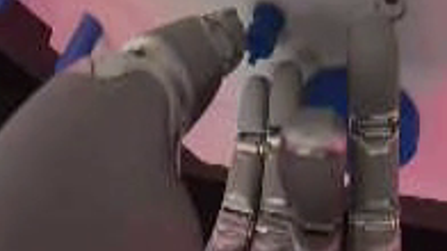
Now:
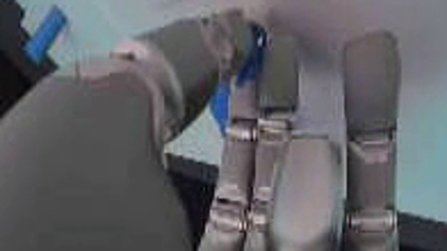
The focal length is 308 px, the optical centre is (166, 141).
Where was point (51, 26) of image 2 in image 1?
[84, 38]
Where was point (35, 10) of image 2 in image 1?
[63, 23]
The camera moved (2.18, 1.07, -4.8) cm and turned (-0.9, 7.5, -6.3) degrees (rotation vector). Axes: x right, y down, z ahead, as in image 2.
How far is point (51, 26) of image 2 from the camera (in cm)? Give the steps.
Same point in image 1: (84, 38)
Lens distortion: too large to triangulate
Estimated depth ≈ 22.3 cm
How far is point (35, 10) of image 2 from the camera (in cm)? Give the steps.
Same point in image 1: (63, 23)
Lens distortion: too large to triangulate
Estimated depth ≈ 27.8 cm
